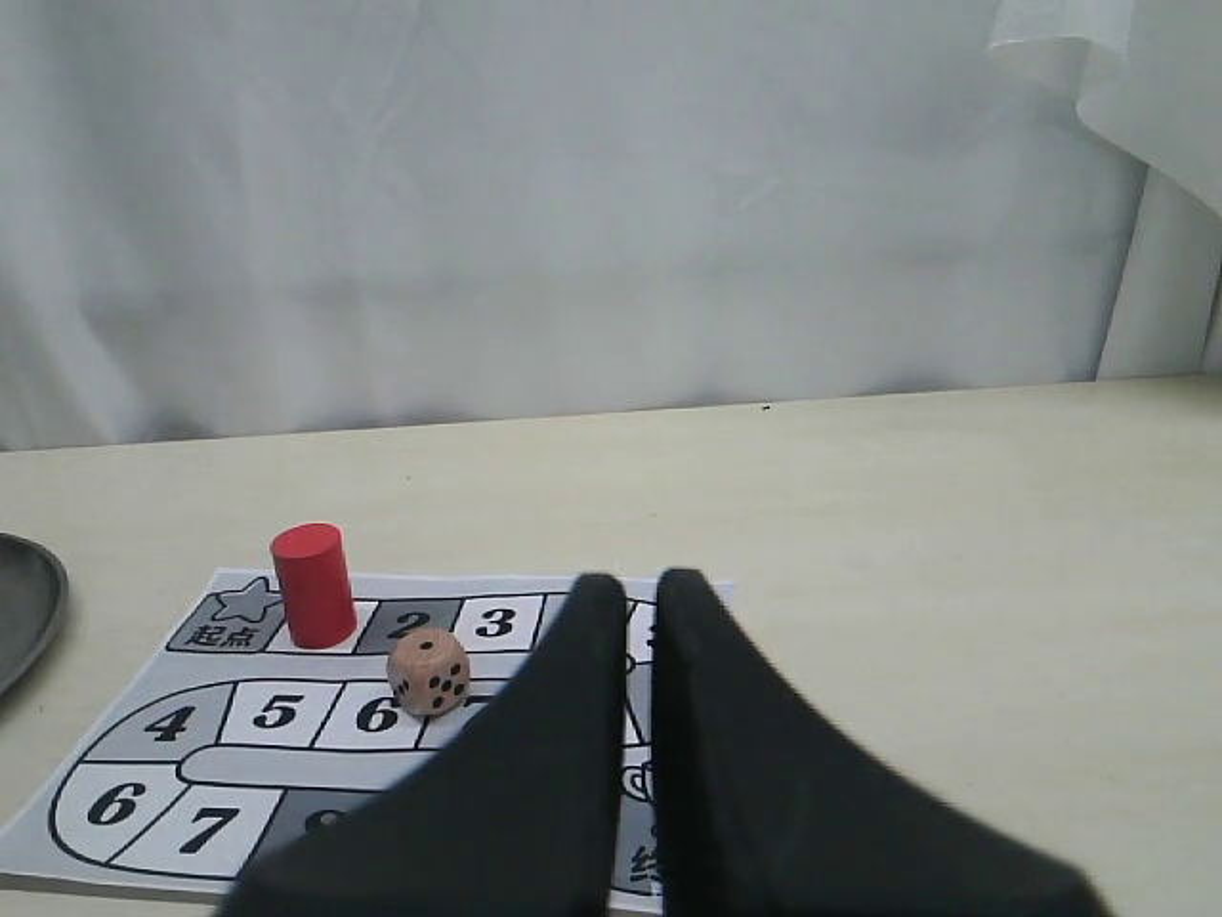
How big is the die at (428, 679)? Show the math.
Physical span ≈ 3.8 cm
Edge pixels: (428, 629), (428, 715)
Apparent span = 715 − 629 = 86 px
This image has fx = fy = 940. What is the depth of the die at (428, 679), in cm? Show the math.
Depth = focal length × physical span / apparent span = 940 × 3.8 / 86 = 41.5 cm
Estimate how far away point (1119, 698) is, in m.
0.421
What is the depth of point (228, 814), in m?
0.383
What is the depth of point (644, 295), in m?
0.707
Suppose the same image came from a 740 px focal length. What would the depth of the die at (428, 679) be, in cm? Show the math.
Depth = focal length × physical span / apparent span = 740 × 3.8 / 86 = 32.7 cm
